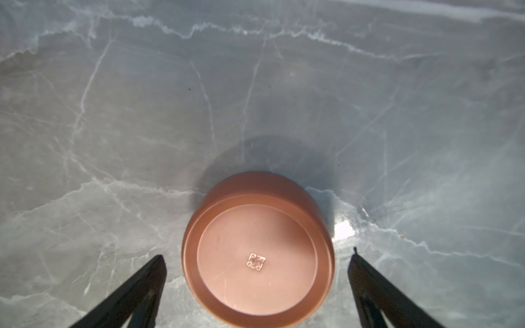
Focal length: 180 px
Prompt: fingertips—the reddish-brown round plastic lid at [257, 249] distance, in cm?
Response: Roughly 0.7cm.

